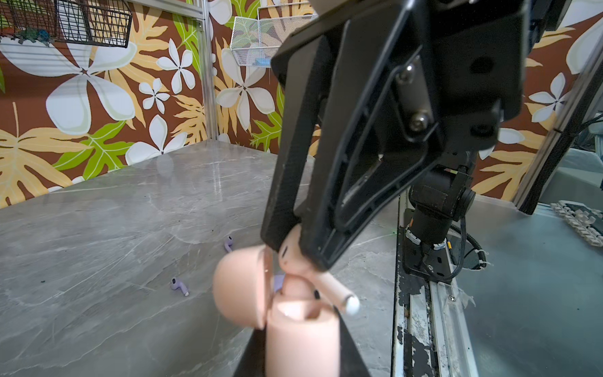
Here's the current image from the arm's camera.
[INFO] the spot at [30, 17] behind the charging case at pixel [302, 357] (depth): 14.7 in
[INFO] the spot at [409, 302] distance to camera: 13.2 in
[INFO] lens-to-stem at pixel [337, 295] distance: 2.7 in
[INFO] the spot at [482, 348] depth value: 11.2 in
[INFO] sensor-to-spot at [77, 134] distance: 21.3 in
[INFO] farther from viewpoint the spot at [519, 245] vs the spot at [300, 356]: the spot at [519, 245]
[INFO] the spot at [343, 80] depth from viewpoint: 3.0 in
[INFO] distance the charging case at pixel [302, 357] to the spot at [482, 348]: 13.9 in
